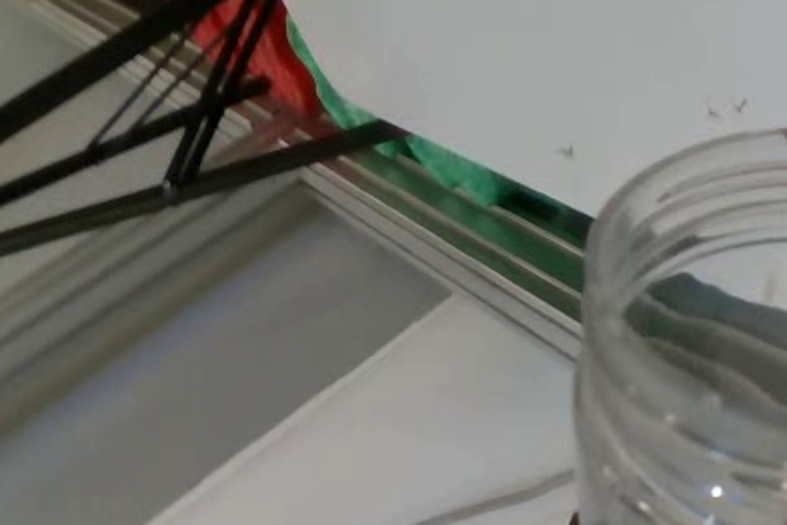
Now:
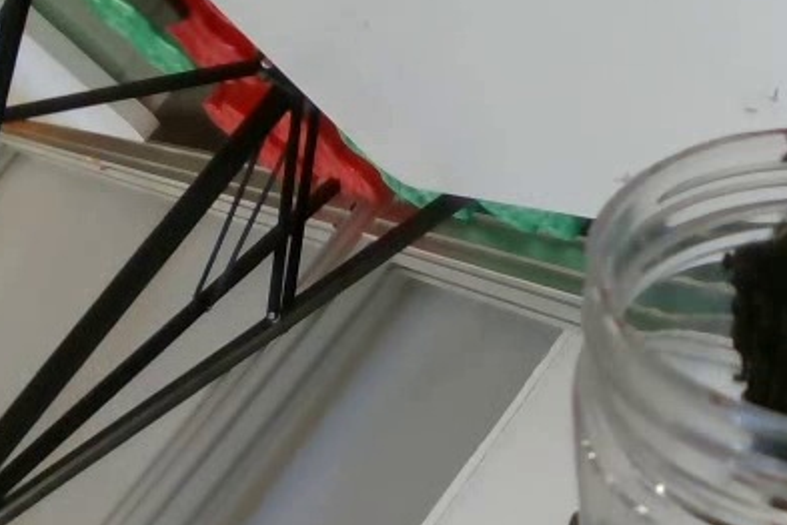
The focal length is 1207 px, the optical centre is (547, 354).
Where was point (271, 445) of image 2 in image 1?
[121, 321]
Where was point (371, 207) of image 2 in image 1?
[295, 117]
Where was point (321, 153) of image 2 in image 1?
[262, 47]
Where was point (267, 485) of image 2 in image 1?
[104, 360]
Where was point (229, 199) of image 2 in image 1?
[147, 64]
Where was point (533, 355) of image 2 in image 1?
[415, 309]
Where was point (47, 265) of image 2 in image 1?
out of view
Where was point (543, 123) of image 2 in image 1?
[505, 73]
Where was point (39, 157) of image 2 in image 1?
out of view
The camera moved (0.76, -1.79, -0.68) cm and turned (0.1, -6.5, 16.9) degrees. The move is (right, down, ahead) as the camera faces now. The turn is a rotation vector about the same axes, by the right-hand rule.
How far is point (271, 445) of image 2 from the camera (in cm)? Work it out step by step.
In image 1: (121, 321)
Lens distortion: small
With the camera's turn undone = (121, 321) rotated by (-0.1, 6.5, -16.9) degrees = (277, 426)
Shift in y = 426 - 445 = -19 px
Pixels from centre = 426 - 354 = 72 px
Depth = (focal length * move down - pixels from centre * move ahead) / shift = (1207 * (-1.79) - 72 * (-0.68)) / (-19) = (-2160.53 - (-48.96)) / (-19) = -2111.57 / (-19) = 111.1 cm
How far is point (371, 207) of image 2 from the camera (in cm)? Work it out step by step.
In image 1: (295, 117)
Lens distortion: small
With the camera's turn undone = (295, 117) rotated by (-0.1, 6.5, -16.9) degrees = (377, 186)
Shift in y = 186 - 207 = -21 px
Pixels from centre = 186 - 354 = -168 px
Depth = (focal length * move down - pixels from centre * move ahead) / shift = (1207 * (-1.79) - (-168) * (-0.68)) / (-21) = (-2160.53 - 114.24) / (-21) = -2274.77 / (-21) = 108.3 cm
